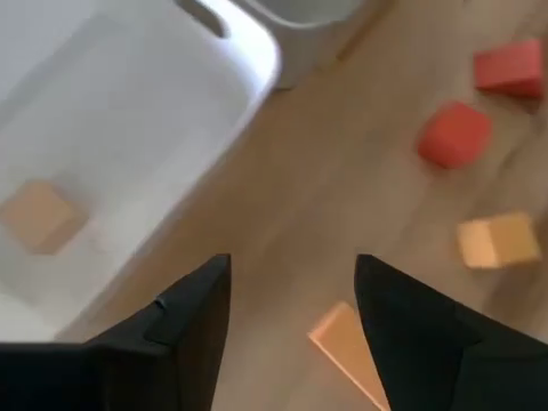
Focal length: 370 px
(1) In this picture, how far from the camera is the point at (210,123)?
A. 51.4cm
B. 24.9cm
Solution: B
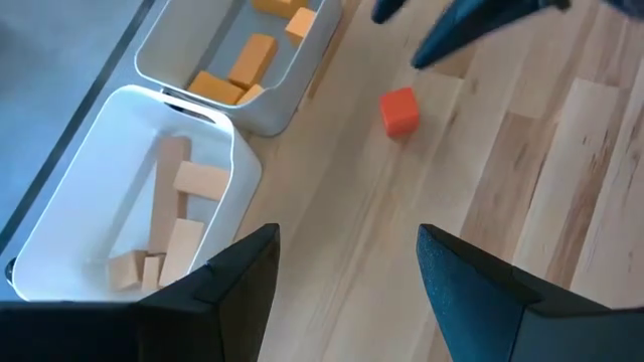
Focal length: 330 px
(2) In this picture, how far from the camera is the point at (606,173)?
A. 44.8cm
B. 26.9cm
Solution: B
